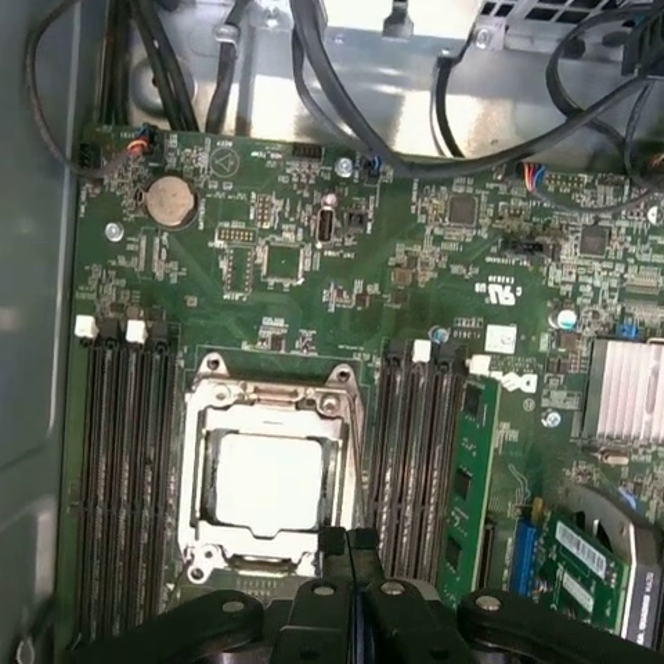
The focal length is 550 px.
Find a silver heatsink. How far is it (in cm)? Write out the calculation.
Position in the image: (646, 386)
Edges: (640, 441), (651, 343)
Apparent size = sqrt((651 - 640)**2 + (441 - 343)**2) = 99 px
True size ~ 4.1 cm
Distance = focal length * true size / apparent size = 550 * 4.1 / 99 = 22.8 cm
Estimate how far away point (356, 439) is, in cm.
23.6
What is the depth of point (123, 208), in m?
0.231
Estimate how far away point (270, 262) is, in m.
0.234
